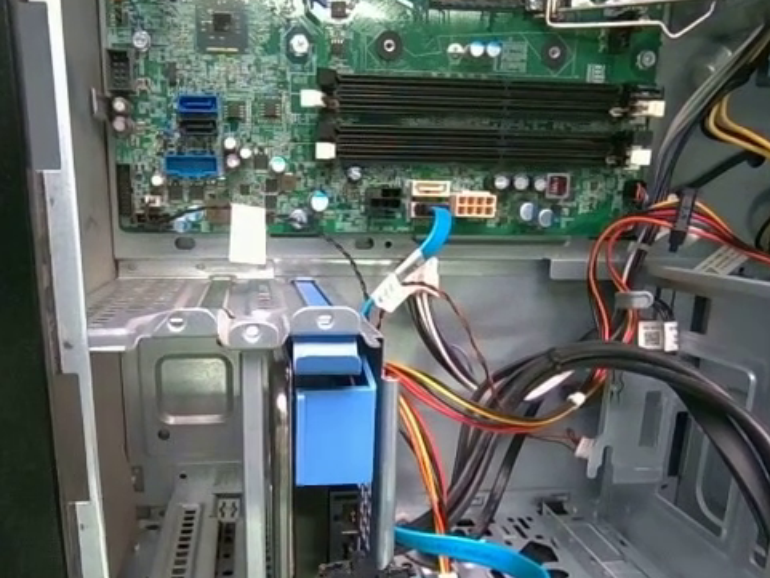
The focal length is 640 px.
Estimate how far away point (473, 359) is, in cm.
32.6
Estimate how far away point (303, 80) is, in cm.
27.6
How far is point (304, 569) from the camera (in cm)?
18.0
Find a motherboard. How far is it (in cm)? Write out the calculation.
Location: (336, 101)
Opposite edges: (109, 104), (660, 104)
Span in the image = 660 - 109 = 551 px
Physical span ≈ 23.8 cm
Distance from the camera = focal length · physical span / span in the image = 640 · 23.8 / 551 = 27.6 cm
